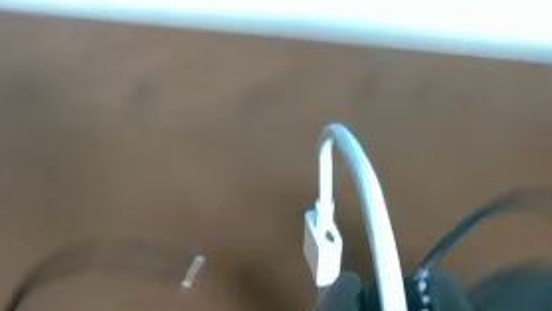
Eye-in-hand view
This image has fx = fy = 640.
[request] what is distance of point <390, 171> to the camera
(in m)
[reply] 0.619 m
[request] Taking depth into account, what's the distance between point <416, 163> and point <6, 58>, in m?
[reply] 0.369 m
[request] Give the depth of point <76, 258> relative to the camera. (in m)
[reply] 0.481 m
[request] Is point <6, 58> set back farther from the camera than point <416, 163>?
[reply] nope
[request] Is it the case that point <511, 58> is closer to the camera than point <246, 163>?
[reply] nope
